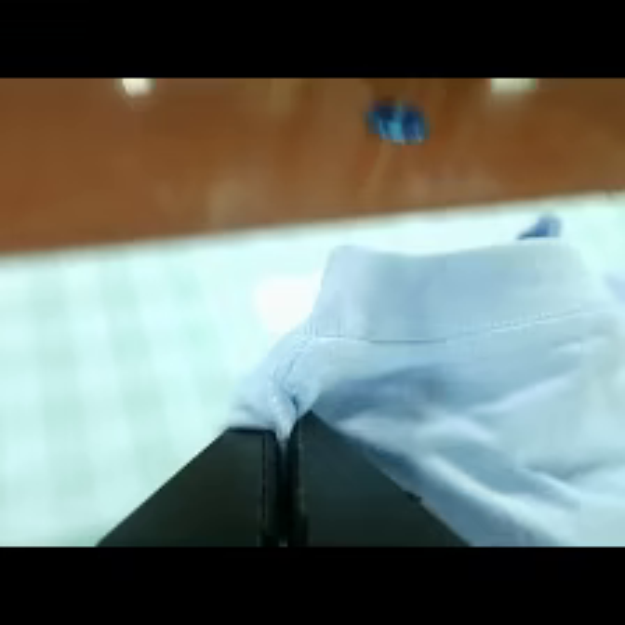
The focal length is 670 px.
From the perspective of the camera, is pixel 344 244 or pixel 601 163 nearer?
pixel 344 244

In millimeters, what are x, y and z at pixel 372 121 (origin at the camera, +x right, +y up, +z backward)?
(130, 323, -1071)

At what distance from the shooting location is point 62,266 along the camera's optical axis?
30.58 inches

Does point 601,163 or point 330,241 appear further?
point 601,163

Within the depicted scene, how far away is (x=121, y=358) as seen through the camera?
0.710 metres

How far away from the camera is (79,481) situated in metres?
0.614

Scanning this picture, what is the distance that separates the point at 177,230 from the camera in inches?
33.25

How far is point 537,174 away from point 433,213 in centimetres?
22.6

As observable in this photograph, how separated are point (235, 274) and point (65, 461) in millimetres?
303

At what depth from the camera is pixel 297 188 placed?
3.061 ft

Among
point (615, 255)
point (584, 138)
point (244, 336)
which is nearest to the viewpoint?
point (244, 336)

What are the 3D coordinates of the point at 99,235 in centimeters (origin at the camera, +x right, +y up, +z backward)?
(-23.4, 10.7, -81.5)

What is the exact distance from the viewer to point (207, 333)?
29.59 inches

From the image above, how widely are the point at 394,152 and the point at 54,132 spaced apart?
1.629 ft

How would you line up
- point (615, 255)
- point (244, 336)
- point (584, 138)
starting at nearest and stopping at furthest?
1. point (244, 336)
2. point (615, 255)
3. point (584, 138)

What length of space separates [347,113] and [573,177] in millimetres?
375

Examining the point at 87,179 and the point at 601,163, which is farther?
the point at 601,163

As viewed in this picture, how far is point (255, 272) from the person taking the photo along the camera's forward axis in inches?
32.44

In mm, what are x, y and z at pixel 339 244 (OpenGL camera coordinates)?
(63, 104, -879)

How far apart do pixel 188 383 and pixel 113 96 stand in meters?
0.518

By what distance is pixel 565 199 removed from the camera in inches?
40.45

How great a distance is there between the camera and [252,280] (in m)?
0.815

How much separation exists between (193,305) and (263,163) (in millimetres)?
287
